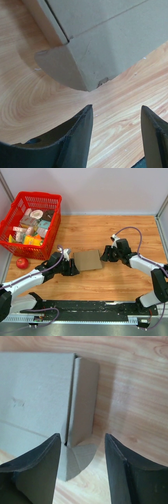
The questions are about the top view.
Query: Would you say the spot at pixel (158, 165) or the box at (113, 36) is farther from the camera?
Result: The box at (113, 36) sits farther back.
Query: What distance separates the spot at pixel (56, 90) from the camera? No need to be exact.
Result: 19 centimeters.
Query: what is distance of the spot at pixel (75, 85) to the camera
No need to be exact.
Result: Looks like 15 centimeters.
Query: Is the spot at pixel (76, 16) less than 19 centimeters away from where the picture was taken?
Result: yes
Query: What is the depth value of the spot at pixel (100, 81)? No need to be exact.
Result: It's 15 centimeters away.
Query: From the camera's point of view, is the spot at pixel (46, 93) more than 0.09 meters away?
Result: yes
